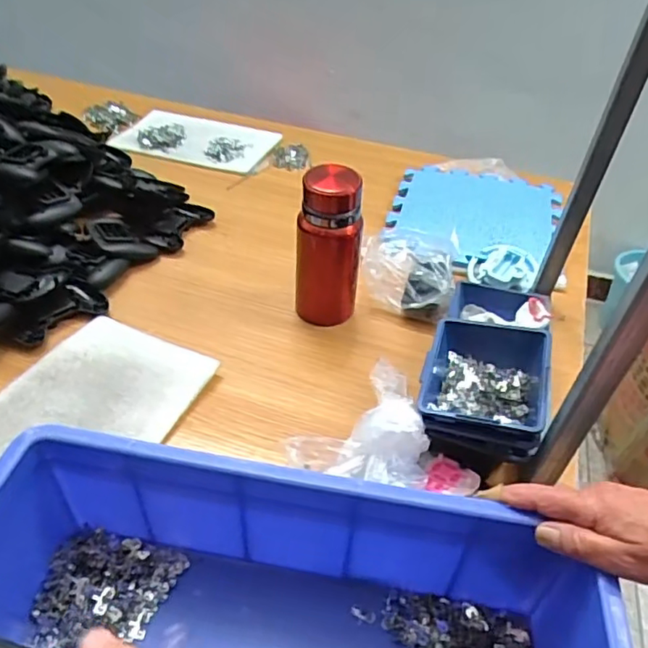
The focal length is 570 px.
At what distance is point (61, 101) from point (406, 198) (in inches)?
34.34

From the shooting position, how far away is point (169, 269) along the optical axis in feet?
2.901

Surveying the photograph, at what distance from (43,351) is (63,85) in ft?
2.741

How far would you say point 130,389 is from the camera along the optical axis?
701 millimetres

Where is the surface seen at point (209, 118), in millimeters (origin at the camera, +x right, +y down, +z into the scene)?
(-247, -441, 1232)

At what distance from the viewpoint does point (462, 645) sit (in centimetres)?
48.2

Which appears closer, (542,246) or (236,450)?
(236,450)

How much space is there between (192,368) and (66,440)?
0.859 ft

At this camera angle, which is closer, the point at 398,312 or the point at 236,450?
the point at 236,450

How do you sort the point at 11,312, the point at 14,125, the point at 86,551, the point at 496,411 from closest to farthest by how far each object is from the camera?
the point at 86,551
the point at 496,411
the point at 11,312
the point at 14,125

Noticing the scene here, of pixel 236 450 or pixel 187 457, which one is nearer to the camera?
pixel 187 457

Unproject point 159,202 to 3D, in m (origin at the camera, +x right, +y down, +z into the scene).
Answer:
(-0.279, -0.206, 0.975)

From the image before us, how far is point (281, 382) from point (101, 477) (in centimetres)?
29.2

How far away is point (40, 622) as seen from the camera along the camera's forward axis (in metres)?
0.487

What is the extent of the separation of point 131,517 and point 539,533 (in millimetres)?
353

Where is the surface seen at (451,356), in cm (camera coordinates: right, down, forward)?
(15.2, 3.9, 68.6)

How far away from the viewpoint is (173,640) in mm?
487

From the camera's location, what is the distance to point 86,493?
0.511 metres

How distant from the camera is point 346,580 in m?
0.535

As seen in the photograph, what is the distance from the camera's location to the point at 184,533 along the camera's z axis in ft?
1.730

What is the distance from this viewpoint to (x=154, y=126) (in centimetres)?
120.9

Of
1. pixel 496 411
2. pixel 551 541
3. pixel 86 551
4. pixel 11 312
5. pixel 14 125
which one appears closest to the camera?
pixel 551 541

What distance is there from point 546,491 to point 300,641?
0.818 ft
